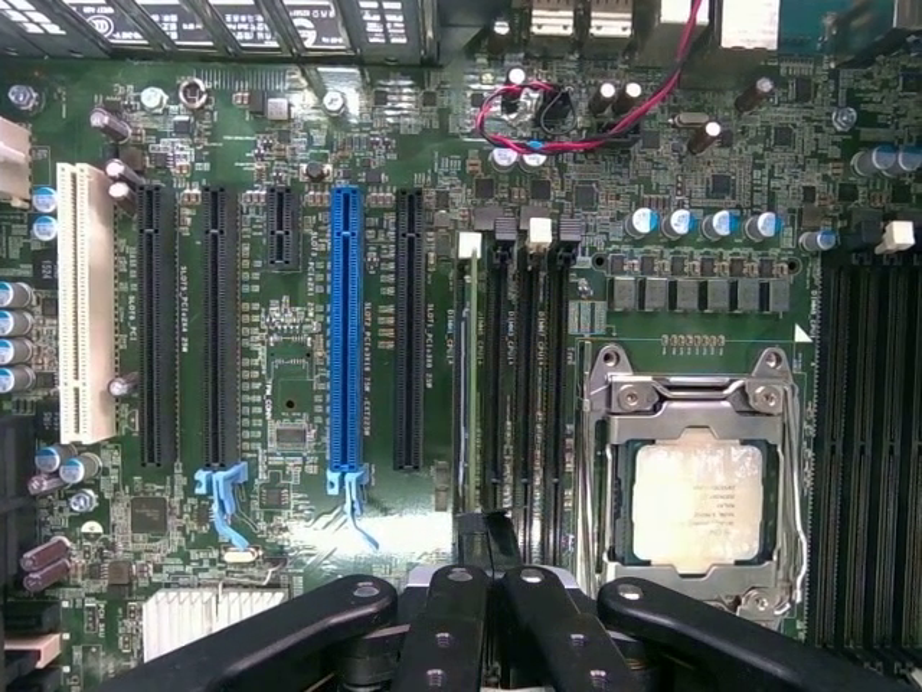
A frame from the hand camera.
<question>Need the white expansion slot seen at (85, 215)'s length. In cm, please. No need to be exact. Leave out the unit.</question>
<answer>8</answer>
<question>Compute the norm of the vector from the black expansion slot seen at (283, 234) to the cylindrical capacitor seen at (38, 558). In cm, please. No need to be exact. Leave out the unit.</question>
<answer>13</answer>
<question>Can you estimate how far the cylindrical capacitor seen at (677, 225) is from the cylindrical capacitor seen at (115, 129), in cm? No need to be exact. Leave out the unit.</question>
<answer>18</answer>
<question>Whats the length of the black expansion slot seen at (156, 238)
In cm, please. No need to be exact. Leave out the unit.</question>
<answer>9</answer>
